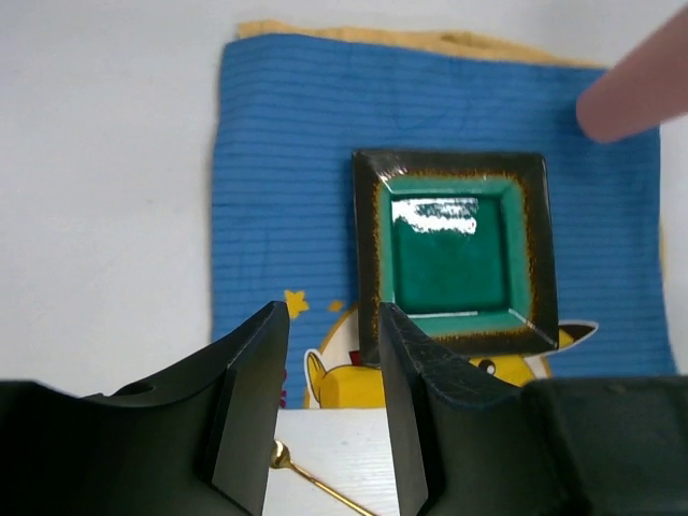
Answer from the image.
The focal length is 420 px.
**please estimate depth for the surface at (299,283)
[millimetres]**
406 millimetres.

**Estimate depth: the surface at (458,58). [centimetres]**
43.9 centimetres.

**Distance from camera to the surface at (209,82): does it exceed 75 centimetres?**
No.

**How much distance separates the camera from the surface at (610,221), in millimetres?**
463 millimetres.

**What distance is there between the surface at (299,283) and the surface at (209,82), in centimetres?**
21.7 centimetres.

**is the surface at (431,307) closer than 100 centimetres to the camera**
Yes.

